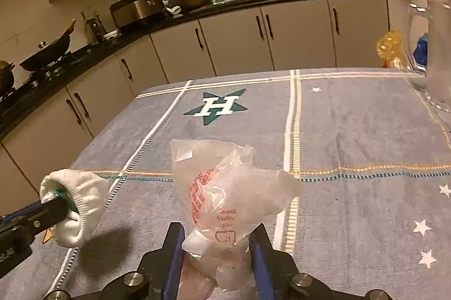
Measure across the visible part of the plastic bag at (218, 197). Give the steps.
Physical size ≈ 6.1 cm
Opposite edges: (186, 261), (245, 146)
Size in the image = √((245 − 186)² + (261 − 146)²) = 129 px
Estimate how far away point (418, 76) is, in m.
0.326
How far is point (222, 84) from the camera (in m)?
0.467
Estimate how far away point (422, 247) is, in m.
0.144
